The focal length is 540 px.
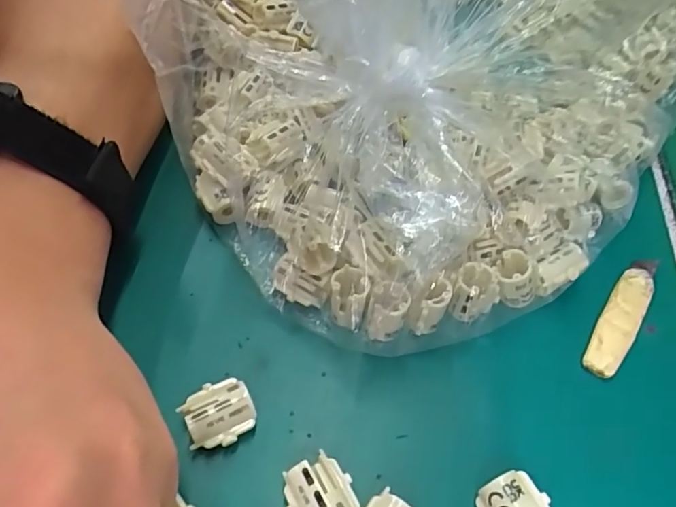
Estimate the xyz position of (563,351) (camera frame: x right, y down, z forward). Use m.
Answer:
(0.084, 0.036, 0.203)

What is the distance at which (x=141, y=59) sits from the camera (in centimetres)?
20.6

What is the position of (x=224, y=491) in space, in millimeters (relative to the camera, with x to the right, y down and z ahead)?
(-37, 77, 176)

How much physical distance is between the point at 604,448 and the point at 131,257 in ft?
0.631

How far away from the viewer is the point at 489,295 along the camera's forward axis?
200mm

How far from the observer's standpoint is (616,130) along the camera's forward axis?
237 mm

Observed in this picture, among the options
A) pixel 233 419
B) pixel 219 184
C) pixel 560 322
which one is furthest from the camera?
pixel 219 184

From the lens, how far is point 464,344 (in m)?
0.205

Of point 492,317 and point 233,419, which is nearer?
point 233,419

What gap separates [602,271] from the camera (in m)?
0.220

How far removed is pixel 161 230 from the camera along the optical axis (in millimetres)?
230

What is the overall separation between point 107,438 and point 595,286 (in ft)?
0.598

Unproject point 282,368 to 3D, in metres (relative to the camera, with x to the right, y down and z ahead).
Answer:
(-0.020, 0.042, 0.199)

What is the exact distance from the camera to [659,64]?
28.0 cm

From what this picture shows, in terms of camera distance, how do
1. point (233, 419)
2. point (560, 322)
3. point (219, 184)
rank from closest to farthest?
point (233, 419), point (560, 322), point (219, 184)

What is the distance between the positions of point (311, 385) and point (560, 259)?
0.350 feet

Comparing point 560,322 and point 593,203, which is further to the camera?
point 593,203

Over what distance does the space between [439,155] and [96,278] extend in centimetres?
12.3

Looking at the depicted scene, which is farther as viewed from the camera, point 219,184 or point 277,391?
point 219,184

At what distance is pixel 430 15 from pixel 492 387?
131 millimetres

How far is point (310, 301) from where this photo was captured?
208 millimetres

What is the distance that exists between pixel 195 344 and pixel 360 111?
0.353ft

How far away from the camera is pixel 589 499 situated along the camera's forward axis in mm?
177
